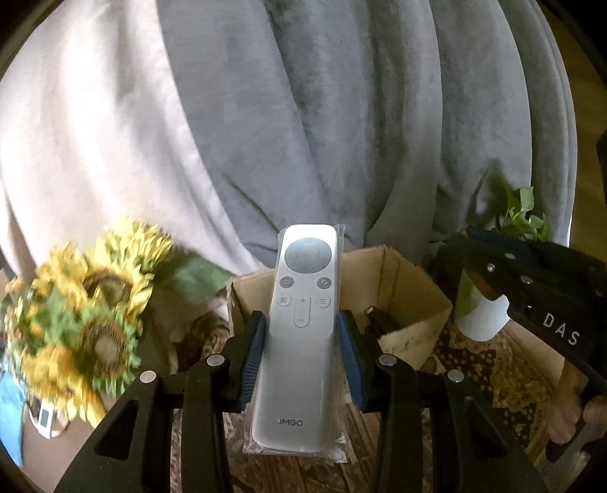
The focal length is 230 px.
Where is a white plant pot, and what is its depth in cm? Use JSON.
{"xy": [479, 317], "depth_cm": 29.1}
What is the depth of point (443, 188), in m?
0.349
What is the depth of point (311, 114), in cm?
23.0
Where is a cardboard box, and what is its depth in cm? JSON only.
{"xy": [378, 278], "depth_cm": 35.5}
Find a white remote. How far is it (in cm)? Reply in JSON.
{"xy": [291, 411], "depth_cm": 8.7}
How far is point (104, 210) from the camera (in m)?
0.234
